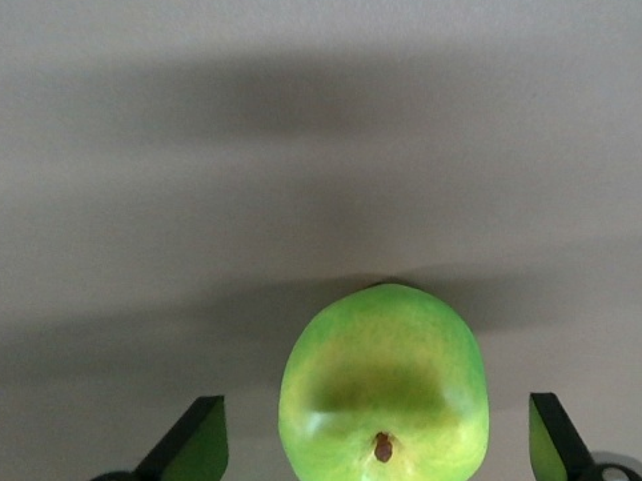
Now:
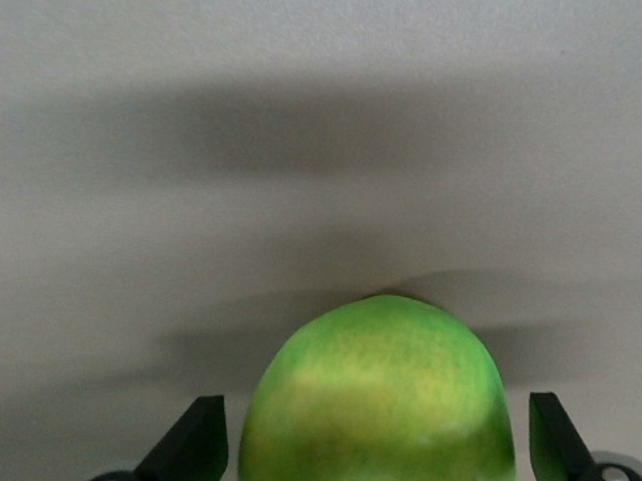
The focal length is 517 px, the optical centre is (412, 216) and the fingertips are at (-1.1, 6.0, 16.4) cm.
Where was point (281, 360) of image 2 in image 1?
[310, 333]
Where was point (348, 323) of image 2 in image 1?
[362, 307]
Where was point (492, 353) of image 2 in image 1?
[474, 329]
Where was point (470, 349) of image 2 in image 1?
[456, 328]
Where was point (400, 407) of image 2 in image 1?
[402, 370]
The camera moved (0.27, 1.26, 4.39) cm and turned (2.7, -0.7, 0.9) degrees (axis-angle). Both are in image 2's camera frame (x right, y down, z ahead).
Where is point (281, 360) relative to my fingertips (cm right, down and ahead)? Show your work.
Same point in image 1: (310, 333)
Lens distortion: small
With the camera's turn undone = (310, 333) rotated by (-2.7, 0.7, -0.9) degrees = (317, 360)
Parallax in x = 317 − 281 = 36 px
Pixels from centre = 317 − 412 = -95 px
Depth = (focal length × move right − pixels from centre × move ahead) / parallax = (517 × 0.27 − (-95) × 4.39) / 36 = (139.59 − (-417.05)) / 36 = 556.64 / 36 = 15.5 cm
Right of the camera = (x − centre x) × depth / focal length = (281 − 412) × 15.5 / 517 = -3.9 cm
Down from the camera = (y − centre y) × depth / focal length = (360 − 216) × 15.5 / 517 = 4.3 cm
Offset = (right, down, depth) − fingertips = (-3.9, 4.3, 15.5) − (-1.1, 6.0, 16.4) = (-2.8, -1.7, -0.9) cm
Would the fingertips close on that exact spot? maybe
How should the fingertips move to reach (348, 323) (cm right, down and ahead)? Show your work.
Same point in image 1: (362, 307)
Lens distortion: small
With the camera's turn undone = (362, 307) rotated by (-2.7, 0.7, -0.9) degrees = (370, 333)
Parallax in x = 370 − 348 = 22 px
Pixels from centre = 370 − 412 = -42 px
Depth = (focal length × move right − pixels from centre × move ahead) / parallax = (517 × 0.27 − (-42) × 4.39) / 22 = (139.59 − (-184.38)) / 22 = 323.97 / 22 = 14.7 cm
Right of the camera = (x − centre x) × depth / focal length = (348 − 412) × 14.7 / 517 = -1.8 cm
Down from the camera = (y − centre y) × depth / focal length = (323 − 216) × 14.7 / 517 = 3.0 cm
Offset = (right, down, depth) − fingertips = (-1.8, 3.0, 14.7) − (-1.1, 6.0, 16.4) = (-0.7, -3.0, -1.7) cm
Would the fingertips close on that exact spot? no
